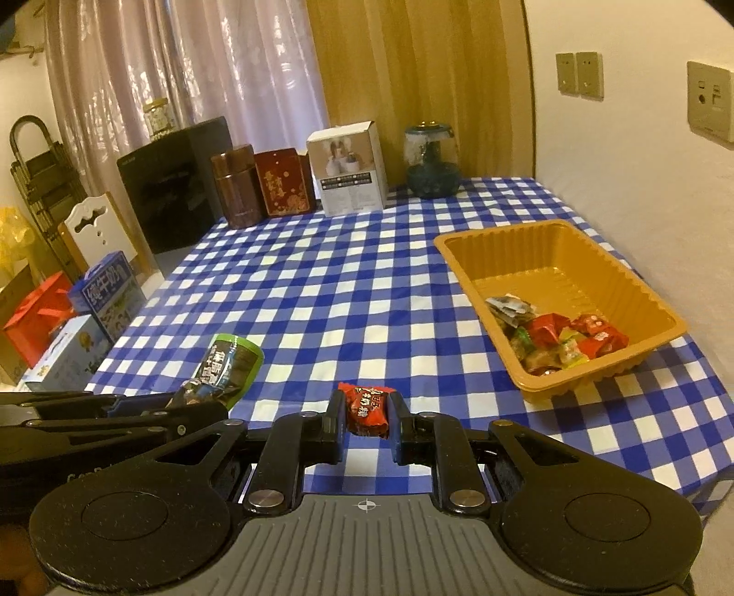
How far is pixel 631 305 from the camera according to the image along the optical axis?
30.1 cm

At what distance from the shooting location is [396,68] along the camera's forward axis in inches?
24.34

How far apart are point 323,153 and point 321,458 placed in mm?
664

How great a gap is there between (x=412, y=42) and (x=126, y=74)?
1646mm

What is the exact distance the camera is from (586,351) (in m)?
0.287

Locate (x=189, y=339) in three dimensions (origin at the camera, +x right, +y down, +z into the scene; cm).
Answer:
(-25.3, 3.2, 45.1)

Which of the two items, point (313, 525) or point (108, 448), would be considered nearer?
point (313, 525)

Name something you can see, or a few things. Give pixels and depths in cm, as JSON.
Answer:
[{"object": "small red candy packet", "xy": [365, 408], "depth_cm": 12.8}, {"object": "pouch", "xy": [229, 366], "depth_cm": 18.7}, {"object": "tray", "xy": [555, 229], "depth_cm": 42.4}]

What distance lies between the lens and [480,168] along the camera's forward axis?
76.1cm

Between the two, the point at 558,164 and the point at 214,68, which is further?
the point at 214,68

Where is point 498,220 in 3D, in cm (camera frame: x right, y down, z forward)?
(24.9, -18.1, 58.8)

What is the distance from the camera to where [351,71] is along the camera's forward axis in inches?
24.74

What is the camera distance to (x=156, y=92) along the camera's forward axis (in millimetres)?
1235

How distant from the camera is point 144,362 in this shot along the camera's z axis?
42.3 cm

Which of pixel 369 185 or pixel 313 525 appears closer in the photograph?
pixel 313 525

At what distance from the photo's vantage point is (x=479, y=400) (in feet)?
0.985

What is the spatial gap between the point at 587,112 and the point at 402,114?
0.414 m

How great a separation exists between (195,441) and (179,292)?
577mm
